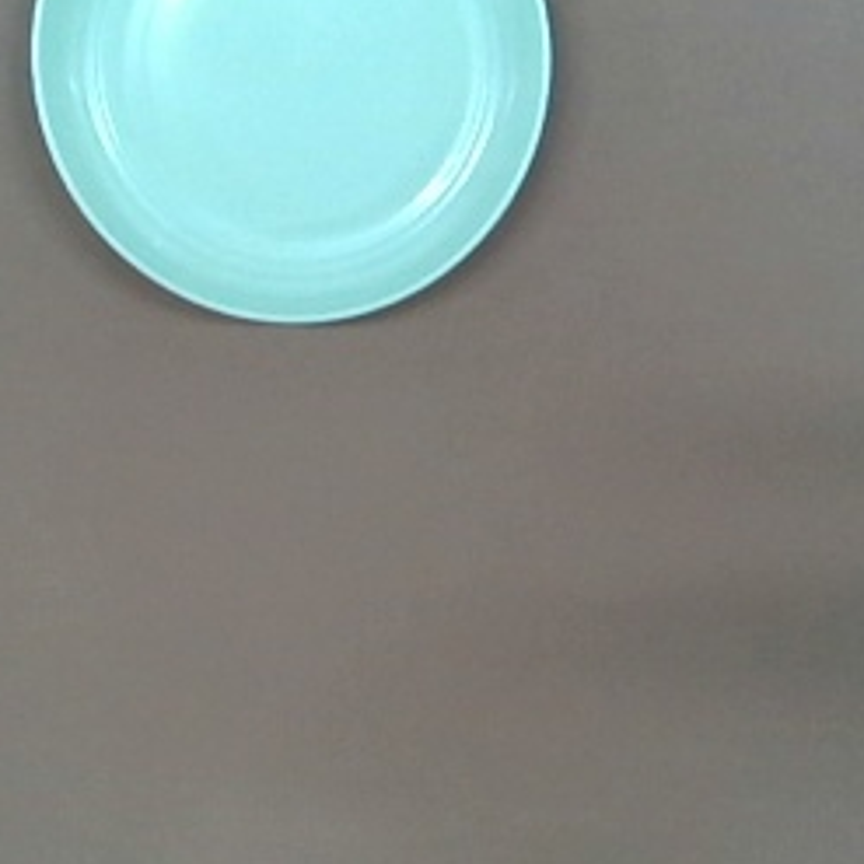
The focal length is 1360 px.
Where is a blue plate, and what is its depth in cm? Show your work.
Location: (295, 64)
Edge pixels: (33, 55), (547, 55)
Size in pixels = 547 - 33 = 514 px
Real size ≈ 19.7 cm
Depth = focal length × real size / size in pixels = 1360 × 19.7 / 514 = 52.1 cm
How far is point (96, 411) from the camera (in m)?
0.576
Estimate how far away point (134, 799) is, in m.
0.623
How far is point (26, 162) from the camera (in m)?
0.549
